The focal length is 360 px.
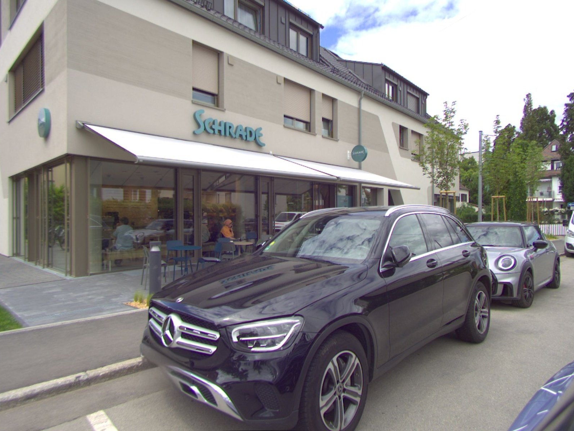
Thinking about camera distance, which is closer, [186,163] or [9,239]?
[186,163]

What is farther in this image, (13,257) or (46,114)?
(13,257)

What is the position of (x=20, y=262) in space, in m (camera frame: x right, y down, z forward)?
(-7.97, 1.34, 10.25)

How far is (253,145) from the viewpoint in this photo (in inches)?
456

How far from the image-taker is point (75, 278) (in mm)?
7456

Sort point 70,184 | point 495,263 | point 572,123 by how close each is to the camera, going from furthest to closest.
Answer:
point 572,123 → point 70,184 → point 495,263

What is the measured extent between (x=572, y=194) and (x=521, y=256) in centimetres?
3595

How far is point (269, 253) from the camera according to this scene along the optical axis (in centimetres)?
416

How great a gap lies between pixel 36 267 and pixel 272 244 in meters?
8.18

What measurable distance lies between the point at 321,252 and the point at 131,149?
3.76m

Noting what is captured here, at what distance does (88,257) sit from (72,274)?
786 mm

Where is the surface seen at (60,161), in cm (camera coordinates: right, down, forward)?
(-552, -127, 837)

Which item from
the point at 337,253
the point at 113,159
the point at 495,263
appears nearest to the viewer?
the point at 337,253

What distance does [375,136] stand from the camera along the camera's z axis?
703 inches

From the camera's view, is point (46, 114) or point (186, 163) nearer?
point (186, 163)

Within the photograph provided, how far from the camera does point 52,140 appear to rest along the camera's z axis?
8.17 m

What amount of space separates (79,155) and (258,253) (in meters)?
5.99

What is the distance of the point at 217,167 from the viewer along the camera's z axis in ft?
22.8

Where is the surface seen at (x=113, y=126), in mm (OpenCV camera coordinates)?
(-4108, -2041, 8215)

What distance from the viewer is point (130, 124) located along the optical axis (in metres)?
8.53

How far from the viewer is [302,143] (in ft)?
44.4

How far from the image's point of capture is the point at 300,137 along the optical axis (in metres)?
13.4

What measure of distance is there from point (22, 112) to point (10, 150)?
1860 mm
